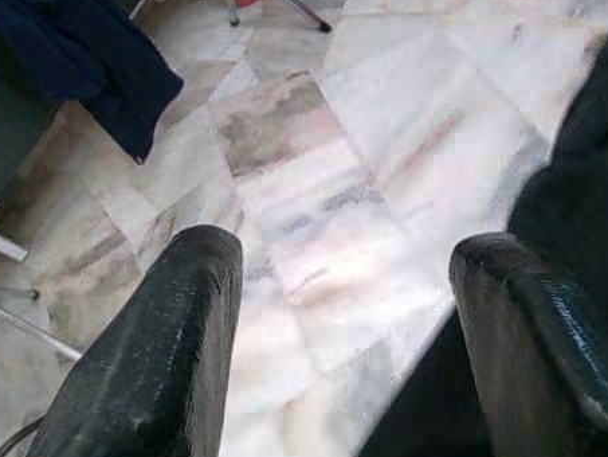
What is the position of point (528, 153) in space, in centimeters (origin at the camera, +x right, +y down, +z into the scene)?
(41.5, -13.9, 99.2)

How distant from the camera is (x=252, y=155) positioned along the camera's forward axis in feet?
4.386

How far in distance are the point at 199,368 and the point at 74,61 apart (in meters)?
1.218

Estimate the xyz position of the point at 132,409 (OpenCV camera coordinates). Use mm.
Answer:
(-17, 18, 56)

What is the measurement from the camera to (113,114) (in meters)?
1.266

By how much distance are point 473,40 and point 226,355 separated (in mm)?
1242

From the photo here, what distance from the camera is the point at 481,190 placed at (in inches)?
39.33

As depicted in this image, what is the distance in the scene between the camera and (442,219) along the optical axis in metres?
1.004

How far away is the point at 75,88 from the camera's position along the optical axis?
1136 mm

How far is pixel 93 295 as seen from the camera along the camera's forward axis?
4.484 feet

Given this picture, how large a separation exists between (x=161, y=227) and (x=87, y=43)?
1.507 feet

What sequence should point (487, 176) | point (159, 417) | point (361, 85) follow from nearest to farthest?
1. point (159, 417)
2. point (487, 176)
3. point (361, 85)

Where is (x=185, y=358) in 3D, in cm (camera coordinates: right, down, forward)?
(-1.3, 1.5, 6.1)

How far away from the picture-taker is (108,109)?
4.096 feet

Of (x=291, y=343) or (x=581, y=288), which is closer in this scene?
(x=581, y=288)

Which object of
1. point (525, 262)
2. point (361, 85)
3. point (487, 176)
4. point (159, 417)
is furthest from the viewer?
point (361, 85)

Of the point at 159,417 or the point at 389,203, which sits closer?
the point at 159,417

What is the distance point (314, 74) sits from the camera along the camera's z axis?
1376 millimetres

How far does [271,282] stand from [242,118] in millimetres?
517

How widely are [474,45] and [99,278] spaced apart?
106.3cm

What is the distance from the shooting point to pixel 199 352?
63mm

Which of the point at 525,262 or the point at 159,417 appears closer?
the point at 159,417

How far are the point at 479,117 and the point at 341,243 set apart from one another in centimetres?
37.6
